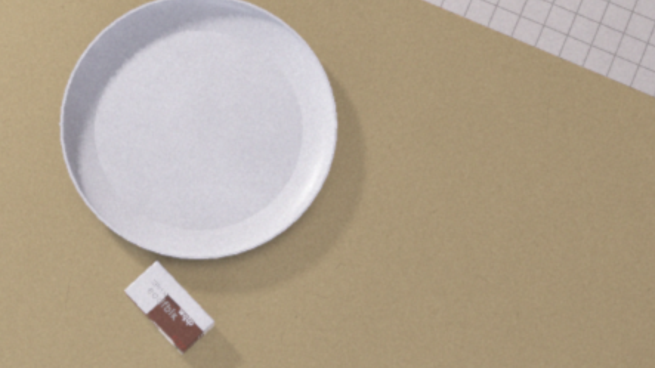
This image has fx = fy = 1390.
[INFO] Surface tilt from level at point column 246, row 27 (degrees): 20°
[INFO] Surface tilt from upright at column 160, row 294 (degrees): 90°
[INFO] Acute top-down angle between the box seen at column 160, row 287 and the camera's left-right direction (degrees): 46°
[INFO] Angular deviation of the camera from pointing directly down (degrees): 16°
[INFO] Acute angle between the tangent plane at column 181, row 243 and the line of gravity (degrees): 67°
